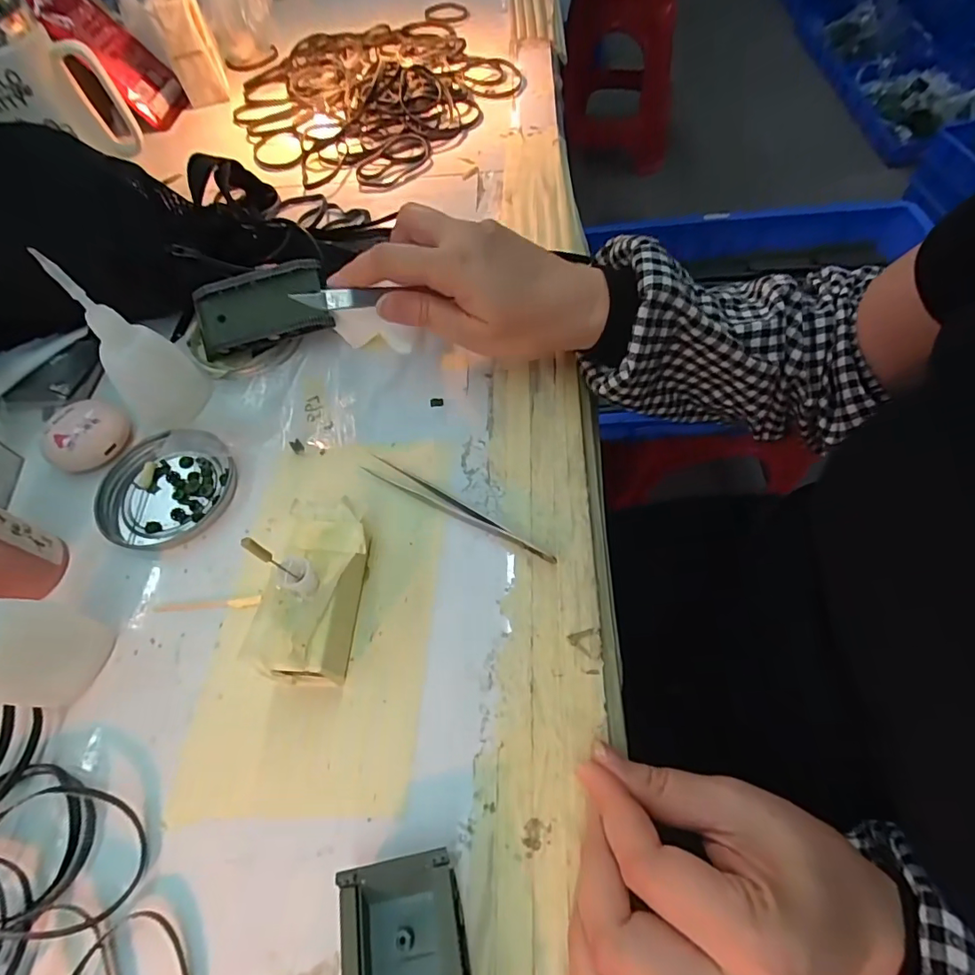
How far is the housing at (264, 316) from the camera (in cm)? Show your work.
Opposite edges: (195, 317), (323, 282)
True size across the view ≈ 8.9 cm
Apparent size = sqrt((323 - 195)^2 + (317 - 282)^2) = 133 px
Focal length ≈ 500 px
Depth = focal length * true size / apparent size = 500 * 8.9 / 133 = 33.5 cm
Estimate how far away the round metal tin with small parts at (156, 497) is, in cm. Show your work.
Opposite edges: (97, 490), (235, 490)
True size across the view ≈ 8.3 cm
Apparent size = 235 - 97 = 138 px
Depth = focal length * true size / apparent size = 500 * 8.3 / 138 = 30.1 cm
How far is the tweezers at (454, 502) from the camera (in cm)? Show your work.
Opposite edges: (394, 471), (554, 557)
True size across the view ≈ 10.0 cm
Apparent size = sqrt((554 - 394)^2 + (557 - 471)^2) = 182 px
Depth = focal length * true size / apparent size = 500 * 10.0 / 182 = 27.5 cm
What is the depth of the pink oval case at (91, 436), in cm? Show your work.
Opposite edges: (41, 436), (131, 436)
True size across the view ≈ 5.6 cm
Apparent size = 131 - 41 = 90 px
Depth = focal length * true size / apparent size = 500 * 5.6 / 90 = 31.1 cm
